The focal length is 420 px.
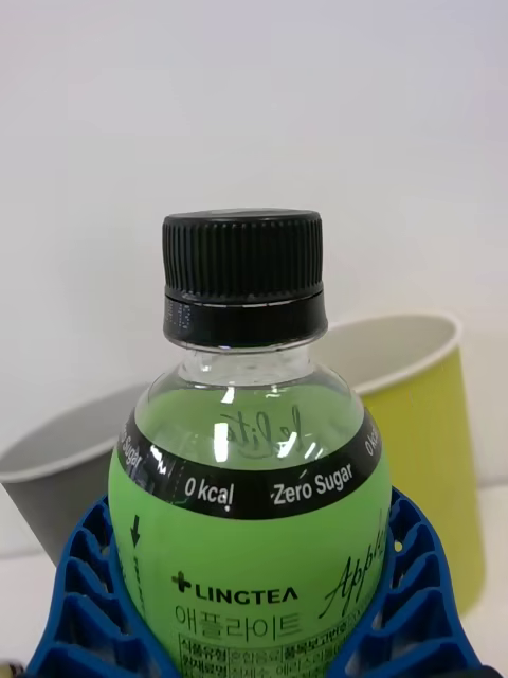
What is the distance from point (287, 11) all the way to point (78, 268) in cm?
32.8

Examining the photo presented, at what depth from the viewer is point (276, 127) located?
1.288 feet

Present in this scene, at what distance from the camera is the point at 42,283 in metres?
0.482

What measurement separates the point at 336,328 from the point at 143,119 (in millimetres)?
289

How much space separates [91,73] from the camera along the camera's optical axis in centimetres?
40.5

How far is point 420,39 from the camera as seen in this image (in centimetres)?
35.0

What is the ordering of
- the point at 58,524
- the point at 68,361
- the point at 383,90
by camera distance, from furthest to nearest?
the point at 68,361 > the point at 383,90 > the point at 58,524

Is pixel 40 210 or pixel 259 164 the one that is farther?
pixel 40 210

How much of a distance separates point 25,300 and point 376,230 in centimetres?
40.5

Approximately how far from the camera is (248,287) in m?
0.077

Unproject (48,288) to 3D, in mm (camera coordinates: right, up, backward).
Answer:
(-239, 60, -483)

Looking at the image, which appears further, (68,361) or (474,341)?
(68,361)

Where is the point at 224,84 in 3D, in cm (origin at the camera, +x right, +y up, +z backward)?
(-2.6, 24.1, -38.8)

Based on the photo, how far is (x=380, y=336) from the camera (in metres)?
0.426

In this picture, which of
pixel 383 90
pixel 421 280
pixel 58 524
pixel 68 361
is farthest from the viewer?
pixel 68 361

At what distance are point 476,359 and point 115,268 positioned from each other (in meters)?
0.400

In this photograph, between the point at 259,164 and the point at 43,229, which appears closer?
the point at 259,164

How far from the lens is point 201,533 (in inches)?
2.94

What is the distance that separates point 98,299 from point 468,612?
0.468 m

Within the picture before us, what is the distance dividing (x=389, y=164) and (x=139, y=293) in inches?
11.51

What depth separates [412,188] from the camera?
1.268ft

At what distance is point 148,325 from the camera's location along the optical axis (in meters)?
0.480

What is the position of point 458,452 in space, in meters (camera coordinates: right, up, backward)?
(0.156, -0.085, -0.311)
